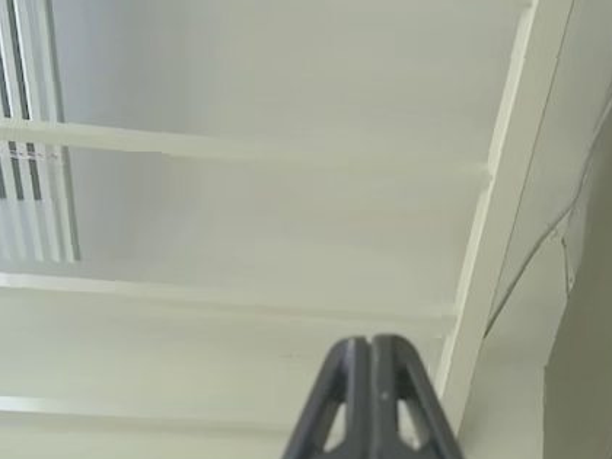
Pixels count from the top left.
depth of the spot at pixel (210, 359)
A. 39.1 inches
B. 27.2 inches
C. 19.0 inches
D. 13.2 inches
A. 39.1 inches
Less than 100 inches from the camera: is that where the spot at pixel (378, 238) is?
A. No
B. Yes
B. Yes
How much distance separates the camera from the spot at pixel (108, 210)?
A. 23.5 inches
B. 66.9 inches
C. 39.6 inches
C. 39.6 inches
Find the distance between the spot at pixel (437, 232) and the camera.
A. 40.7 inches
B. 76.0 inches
A. 40.7 inches
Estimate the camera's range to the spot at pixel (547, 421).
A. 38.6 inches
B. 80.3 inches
A. 38.6 inches
